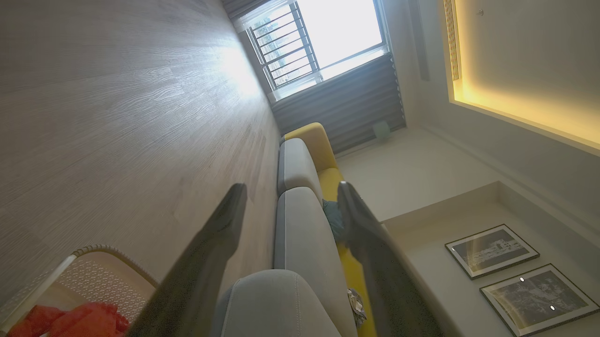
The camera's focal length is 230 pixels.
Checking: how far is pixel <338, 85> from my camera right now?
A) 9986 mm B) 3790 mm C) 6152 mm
B
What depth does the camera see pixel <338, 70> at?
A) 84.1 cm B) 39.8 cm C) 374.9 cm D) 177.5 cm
C
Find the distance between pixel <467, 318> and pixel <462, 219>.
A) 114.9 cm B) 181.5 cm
A
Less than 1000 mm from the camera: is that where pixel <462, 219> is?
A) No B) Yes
A
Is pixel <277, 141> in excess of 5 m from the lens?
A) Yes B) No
B
